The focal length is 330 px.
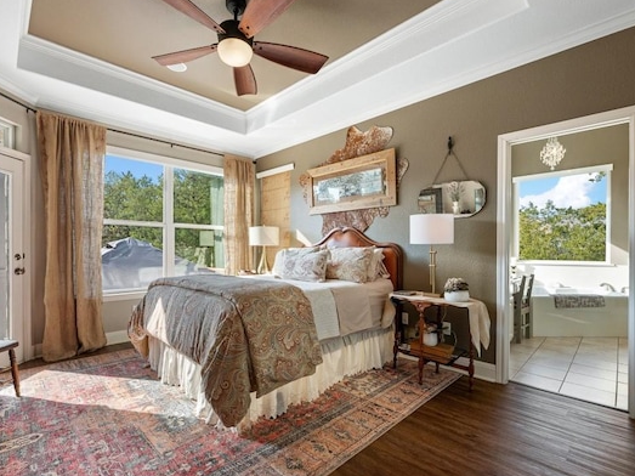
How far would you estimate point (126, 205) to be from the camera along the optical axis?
4100mm

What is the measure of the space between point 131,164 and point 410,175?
3.45 meters

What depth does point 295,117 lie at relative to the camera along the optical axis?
13.0 feet

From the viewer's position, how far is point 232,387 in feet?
6.03

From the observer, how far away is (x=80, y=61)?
3.02 metres

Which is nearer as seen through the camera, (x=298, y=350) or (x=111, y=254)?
(x=298, y=350)

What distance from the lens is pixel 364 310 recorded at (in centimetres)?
294

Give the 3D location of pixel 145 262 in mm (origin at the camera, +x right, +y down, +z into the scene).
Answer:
(-2309, 334, 4255)

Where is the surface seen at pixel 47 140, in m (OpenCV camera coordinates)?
(-2.83, -1.02, 3.29)

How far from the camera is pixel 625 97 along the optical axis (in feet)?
8.09

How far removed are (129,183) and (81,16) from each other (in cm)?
204

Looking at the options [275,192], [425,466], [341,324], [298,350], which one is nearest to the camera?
[425,466]

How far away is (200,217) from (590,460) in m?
4.67

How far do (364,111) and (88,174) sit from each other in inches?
127

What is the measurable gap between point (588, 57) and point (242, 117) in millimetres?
3511

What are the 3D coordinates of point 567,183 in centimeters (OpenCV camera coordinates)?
(391, -84, 556)

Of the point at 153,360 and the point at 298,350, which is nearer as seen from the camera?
the point at 298,350

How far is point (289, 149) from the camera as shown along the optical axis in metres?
4.92

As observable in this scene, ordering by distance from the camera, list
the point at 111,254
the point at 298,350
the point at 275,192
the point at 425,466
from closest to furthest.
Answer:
the point at 425,466
the point at 298,350
the point at 111,254
the point at 275,192

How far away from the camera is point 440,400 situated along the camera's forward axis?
8.30ft

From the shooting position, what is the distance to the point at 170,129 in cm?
419

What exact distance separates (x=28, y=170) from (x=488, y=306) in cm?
463
